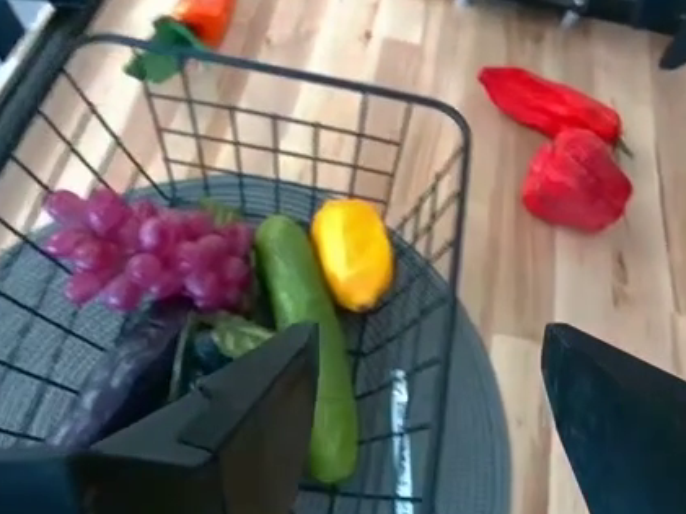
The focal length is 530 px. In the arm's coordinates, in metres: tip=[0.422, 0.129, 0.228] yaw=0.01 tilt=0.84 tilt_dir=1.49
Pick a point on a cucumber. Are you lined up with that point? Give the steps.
Cucumber: pixel (334, 398)
Spot straight below the gripper: (371, 471)
Gap right in the image ≈ -0.023 m
Gap up in the image ≈ 0.033 m
Image right, in the arm's axes = (cos(yaw), sin(yaw)) = (cos(0.01), sin(0.01)) = (1.000, 0.010)
Image up, in the arm's axes = (-sin(yaw), cos(yaw)) = (-0.010, 1.000)
Move = gap right × image right + gap up × image up = -0.023 × (1.000, 0.010) + 0.033 × (-0.010, 1.000) = (-0.023, 0.033) m
Target = tip + move = (0.422, 0.129) + (-0.023, 0.033) = (0.399, 0.162) m
Distance to move = √((-0.023)² + 0.033²) = 0.040 m
Lined up (within 0.02 m)? 0.040 ≥ 0.02, so no
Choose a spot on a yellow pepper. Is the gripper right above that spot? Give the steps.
Yellow pepper: pixel (354, 252)
Spot straight below the gripper: (371, 471)
Gap right in the image ≈ -0.016 m
Gap up in the image ≈ 0.119 m
Image right, in the arm's axes = (cos(yaw), sin(yaw)) = (cos(0.01), sin(0.01)) = (1.000, 0.010)
Image up, in the arm's axes = (-sin(yaw), cos(yaw)) = (-0.010, 1.000)
Move = gap right × image right + gap up × image up = -0.016 × (1.000, 0.010) + 0.119 × (-0.010, 1.000) = (-0.017, 0.119) m
Target = tip + move = (0.422, 0.129) + (-0.017, 0.119) = (0.405, 0.248) m
Distance to move = √((-0.017)² + 0.119²) = 0.120 m
Lined up (within 0.02 m)? 0.120 ≥ 0.02, so no
